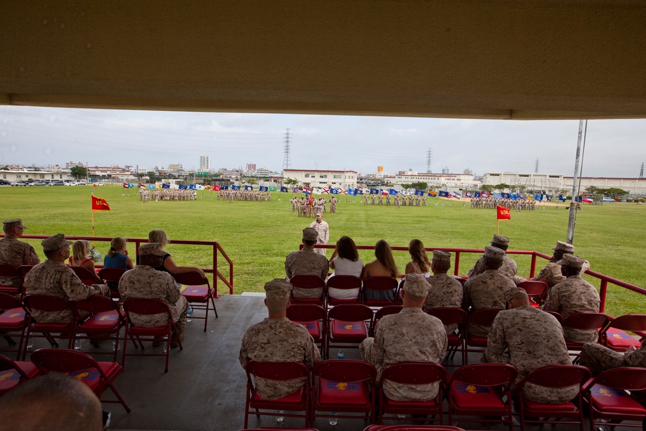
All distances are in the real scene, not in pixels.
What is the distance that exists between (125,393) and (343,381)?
7.77ft

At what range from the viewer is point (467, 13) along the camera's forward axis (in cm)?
276

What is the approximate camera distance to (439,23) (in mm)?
2771

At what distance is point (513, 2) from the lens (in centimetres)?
276

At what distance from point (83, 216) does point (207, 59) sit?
2525 cm

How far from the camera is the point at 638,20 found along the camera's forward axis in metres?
2.71

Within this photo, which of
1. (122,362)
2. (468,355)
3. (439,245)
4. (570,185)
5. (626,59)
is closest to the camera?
(626,59)

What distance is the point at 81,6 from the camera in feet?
9.23

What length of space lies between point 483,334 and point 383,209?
1217 inches

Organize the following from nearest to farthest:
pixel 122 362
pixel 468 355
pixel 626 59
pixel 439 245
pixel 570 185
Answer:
pixel 626 59, pixel 122 362, pixel 468 355, pixel 439 245, pixel 570 185

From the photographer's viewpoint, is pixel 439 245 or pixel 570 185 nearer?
pixel 439 245

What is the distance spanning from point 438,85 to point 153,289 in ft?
12.2

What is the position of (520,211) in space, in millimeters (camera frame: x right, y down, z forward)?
(21757, -427, 38250)

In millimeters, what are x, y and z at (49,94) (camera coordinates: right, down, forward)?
(-3388, -1504, 4297)

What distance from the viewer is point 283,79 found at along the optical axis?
9.50 feet

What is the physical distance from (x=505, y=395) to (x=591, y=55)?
9.62 feet

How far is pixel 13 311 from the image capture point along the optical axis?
4.34 meters

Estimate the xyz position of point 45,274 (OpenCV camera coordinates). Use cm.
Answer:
(-318, 67, 397)

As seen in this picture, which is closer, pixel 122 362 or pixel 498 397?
pixel 498 397

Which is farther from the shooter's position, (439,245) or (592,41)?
(439,245)

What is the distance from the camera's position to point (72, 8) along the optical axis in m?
2.81

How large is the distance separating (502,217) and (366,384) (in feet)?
27.9

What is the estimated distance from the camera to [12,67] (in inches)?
114
